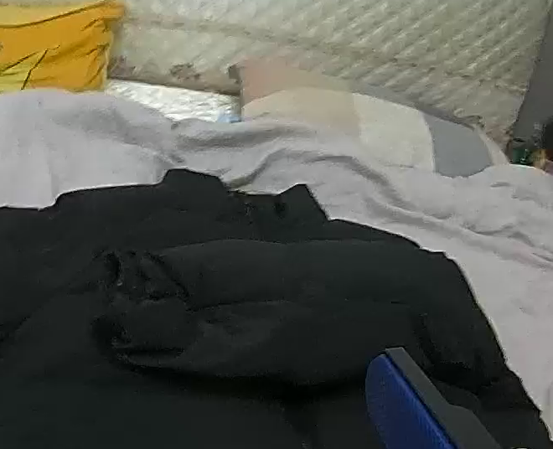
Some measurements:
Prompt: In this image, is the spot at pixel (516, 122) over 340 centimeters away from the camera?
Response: No.

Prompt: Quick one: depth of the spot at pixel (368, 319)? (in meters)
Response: 0.465 meters.

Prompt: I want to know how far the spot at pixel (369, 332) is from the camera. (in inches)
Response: 18.1 inches.

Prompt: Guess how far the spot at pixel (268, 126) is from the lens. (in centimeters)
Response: 84.4 centimeters.

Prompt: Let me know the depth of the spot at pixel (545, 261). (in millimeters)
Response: 855 millimeters.

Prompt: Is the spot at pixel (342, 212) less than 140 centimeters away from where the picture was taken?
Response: Yes.

